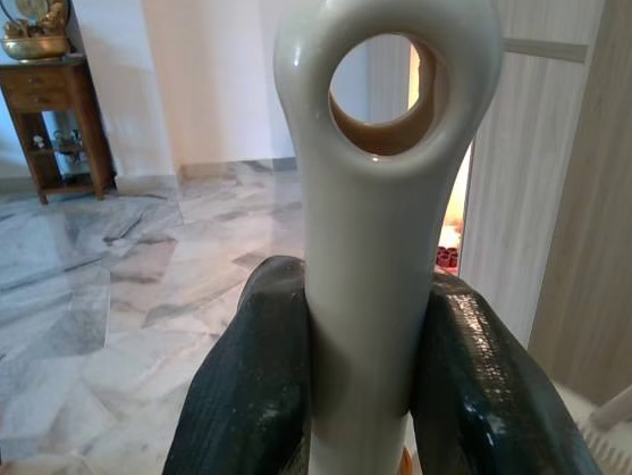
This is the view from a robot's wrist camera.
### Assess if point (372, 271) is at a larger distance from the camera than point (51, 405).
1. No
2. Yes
1

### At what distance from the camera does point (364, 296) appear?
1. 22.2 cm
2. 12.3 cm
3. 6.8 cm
3

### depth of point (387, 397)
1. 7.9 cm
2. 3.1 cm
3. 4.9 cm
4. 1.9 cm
1

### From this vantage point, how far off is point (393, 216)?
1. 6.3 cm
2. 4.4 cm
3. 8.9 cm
1

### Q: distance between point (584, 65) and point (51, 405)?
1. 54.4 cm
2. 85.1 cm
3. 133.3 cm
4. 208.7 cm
3

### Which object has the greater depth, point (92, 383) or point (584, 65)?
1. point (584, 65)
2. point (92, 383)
2

